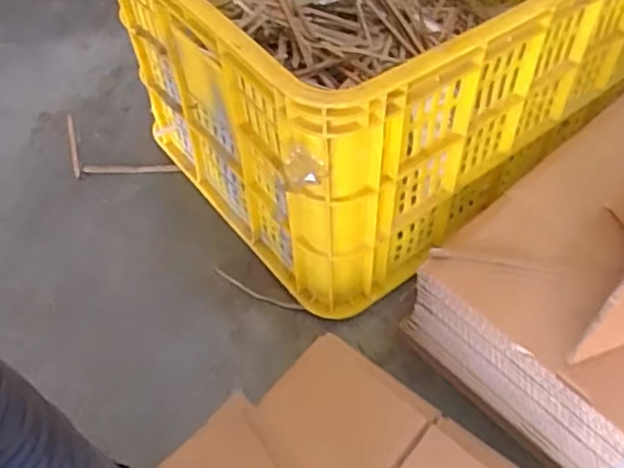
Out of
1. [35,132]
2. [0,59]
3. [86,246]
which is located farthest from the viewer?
[0,59]

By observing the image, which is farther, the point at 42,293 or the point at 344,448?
the point at 42,293

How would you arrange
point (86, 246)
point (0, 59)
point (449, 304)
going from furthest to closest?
1. point (0, 59)
2. point (86, 246)
3. point (449, 304)

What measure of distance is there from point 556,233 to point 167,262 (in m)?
0.419

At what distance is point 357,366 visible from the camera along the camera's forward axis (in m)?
0.595

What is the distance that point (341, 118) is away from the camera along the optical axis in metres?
0.439

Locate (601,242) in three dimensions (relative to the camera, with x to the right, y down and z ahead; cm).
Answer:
(26.4, 0.8, 55.0)

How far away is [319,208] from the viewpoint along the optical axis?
1.727 ft

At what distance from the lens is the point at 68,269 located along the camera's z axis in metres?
0.708

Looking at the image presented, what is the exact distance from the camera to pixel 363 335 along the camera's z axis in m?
0.660

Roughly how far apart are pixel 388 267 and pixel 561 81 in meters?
0.271

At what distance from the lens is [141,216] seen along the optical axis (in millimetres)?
765

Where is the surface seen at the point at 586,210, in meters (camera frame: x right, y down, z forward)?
(0.263, -0.023, 0.580)

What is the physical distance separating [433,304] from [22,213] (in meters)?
0.508

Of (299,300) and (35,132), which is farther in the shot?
(35,132)

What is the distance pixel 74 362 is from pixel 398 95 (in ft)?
1.376

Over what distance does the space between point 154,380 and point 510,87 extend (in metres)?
0.452

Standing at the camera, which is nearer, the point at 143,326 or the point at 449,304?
the point at 449,304

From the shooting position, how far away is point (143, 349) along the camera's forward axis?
0.655 metres

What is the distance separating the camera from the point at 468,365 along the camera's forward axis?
22.92 inches

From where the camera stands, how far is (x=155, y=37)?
64.3 cm

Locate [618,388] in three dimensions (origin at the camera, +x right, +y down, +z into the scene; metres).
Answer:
(0.247, 0.124, 0.494)

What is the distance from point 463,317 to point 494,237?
80 millimetres
